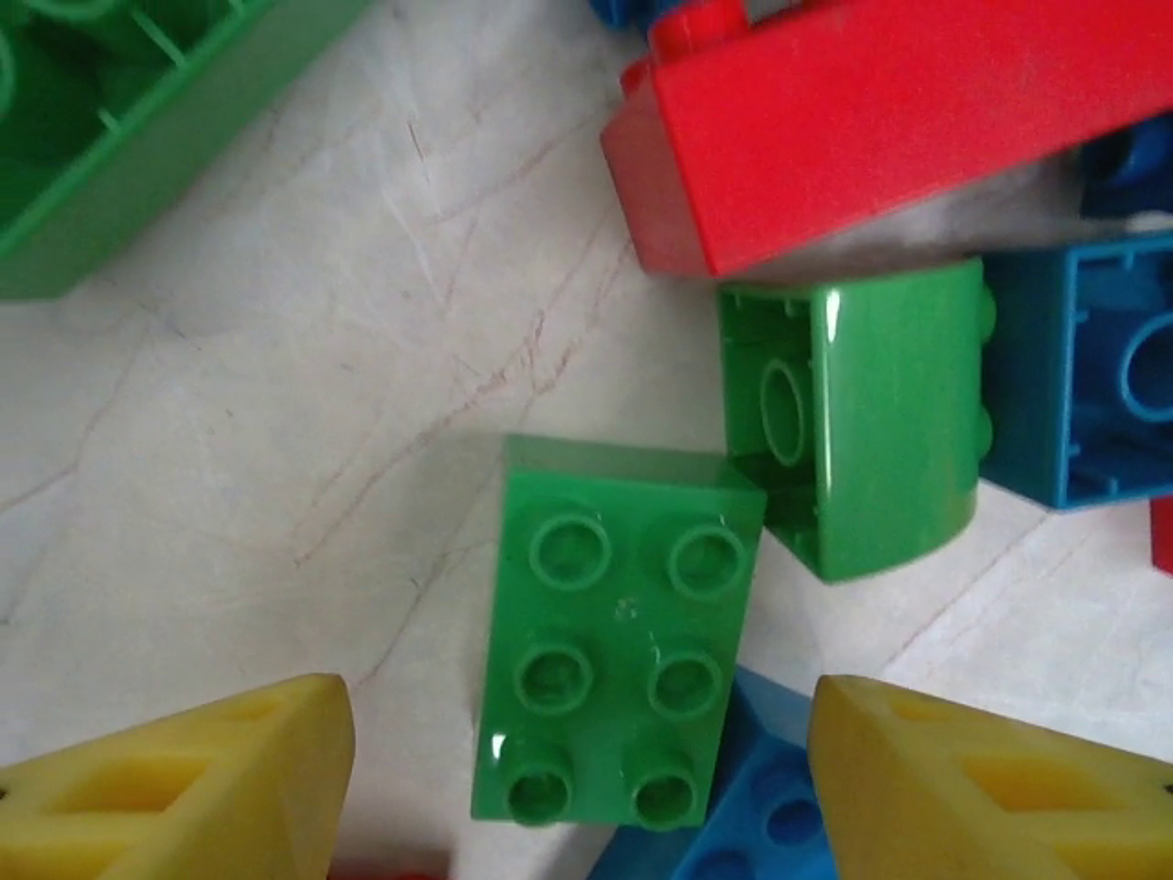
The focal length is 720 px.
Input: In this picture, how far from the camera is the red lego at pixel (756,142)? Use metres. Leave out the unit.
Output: 0.065
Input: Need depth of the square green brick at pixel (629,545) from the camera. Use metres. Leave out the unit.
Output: 0.086
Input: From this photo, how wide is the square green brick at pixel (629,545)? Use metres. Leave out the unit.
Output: 0.031
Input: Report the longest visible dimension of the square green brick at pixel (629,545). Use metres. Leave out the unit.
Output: 0.050
